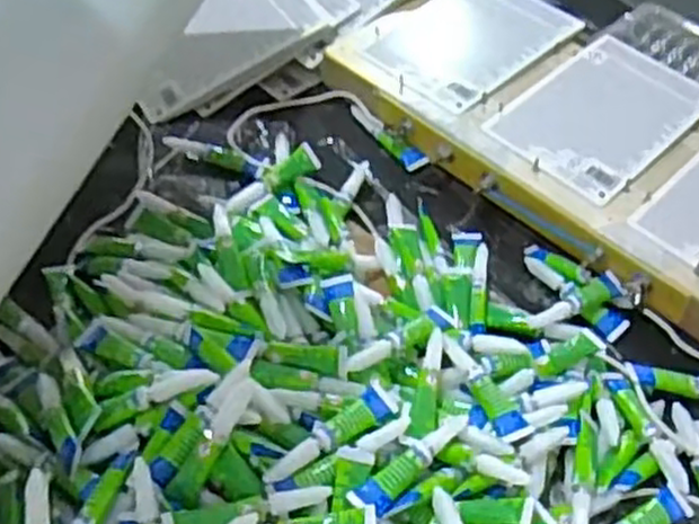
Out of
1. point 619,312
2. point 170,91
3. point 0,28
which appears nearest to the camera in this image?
point 0,28

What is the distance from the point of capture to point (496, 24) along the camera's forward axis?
2.297 ft

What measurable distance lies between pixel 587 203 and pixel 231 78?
31.0cm

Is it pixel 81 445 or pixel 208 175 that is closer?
pixel 81 445

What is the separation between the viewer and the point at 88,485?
0.445 m

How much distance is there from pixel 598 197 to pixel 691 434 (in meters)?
0.178

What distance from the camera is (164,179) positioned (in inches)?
25.01

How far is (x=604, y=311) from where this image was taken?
549mm

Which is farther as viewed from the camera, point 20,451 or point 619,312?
point 619,312

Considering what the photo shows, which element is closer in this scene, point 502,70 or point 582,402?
point 582,402

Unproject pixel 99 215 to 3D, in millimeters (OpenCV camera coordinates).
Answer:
(-178, -33, 620)

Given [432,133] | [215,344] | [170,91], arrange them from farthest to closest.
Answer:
[170,91] > [432,133] > [215,344]

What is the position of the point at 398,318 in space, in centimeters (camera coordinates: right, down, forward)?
(3.1, 3.6, 52.7)

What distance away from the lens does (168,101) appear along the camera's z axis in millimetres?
690

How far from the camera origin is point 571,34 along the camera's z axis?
0.693m

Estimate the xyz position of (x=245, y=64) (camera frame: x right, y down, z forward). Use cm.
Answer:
(-8.5, -16.2, 69.1)

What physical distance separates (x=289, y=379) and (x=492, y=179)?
225mm

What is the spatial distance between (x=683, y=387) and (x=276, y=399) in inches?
9.77

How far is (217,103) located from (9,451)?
0.328 metres

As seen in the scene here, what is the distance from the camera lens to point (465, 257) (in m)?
0.583

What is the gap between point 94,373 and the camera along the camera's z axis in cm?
50.0

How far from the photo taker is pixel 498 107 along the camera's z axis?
0.633m

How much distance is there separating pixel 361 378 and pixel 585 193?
215 millimetres
